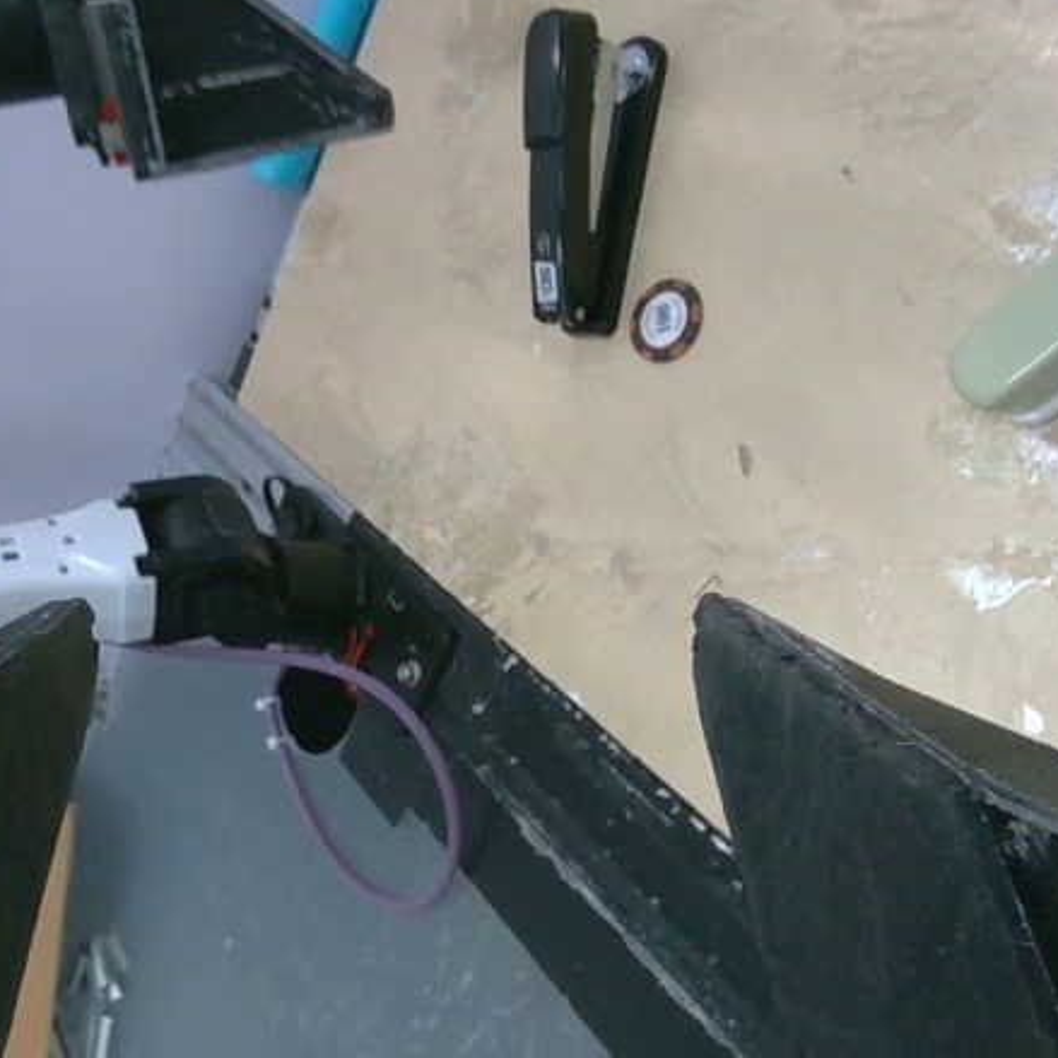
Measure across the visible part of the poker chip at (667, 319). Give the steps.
Actual size ≈ 3.8 cm
Edge pixels: (667, 280), (667, 360)
Size in the image = 360 − 280 = 80 px
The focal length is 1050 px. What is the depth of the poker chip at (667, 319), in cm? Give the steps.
Distance = focal length × actual size / size in the image = 1050 × 3.8 / 80 = 49.9 cm
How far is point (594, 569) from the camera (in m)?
0.509
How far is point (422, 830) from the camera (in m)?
0.566
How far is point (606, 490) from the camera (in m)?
0.511
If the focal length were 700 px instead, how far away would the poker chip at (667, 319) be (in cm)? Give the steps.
Distance = focal length × actual size / size in the image = 700 × 3.8 / 80 = 33.2 cm
